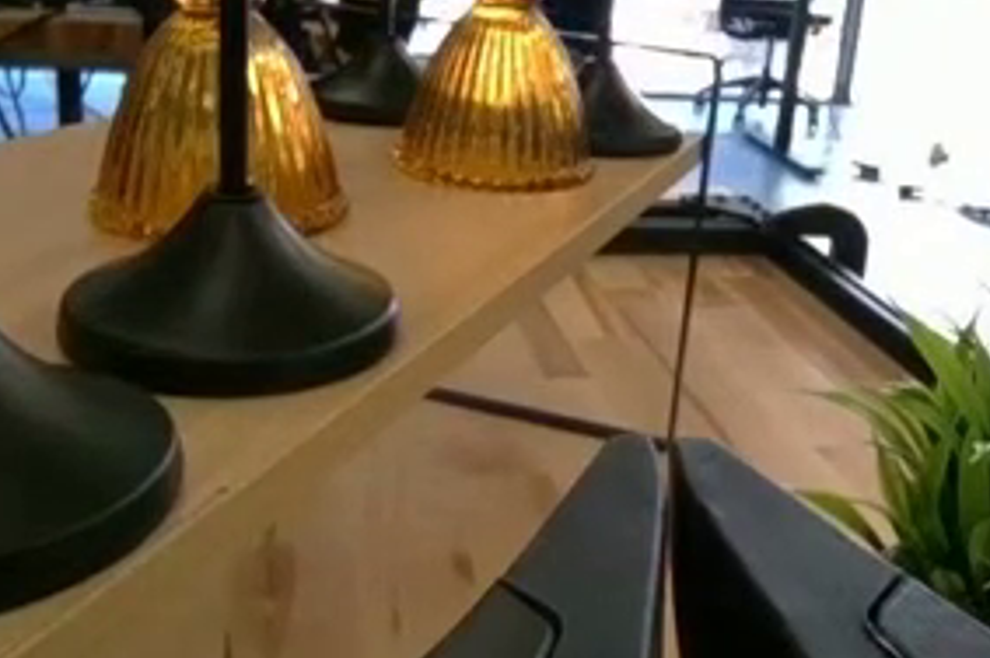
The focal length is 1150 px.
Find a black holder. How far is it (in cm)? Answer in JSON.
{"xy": [229, 313], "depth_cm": 22.0}
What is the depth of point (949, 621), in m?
0.071
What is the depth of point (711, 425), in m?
0.560
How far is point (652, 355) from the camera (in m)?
0.640
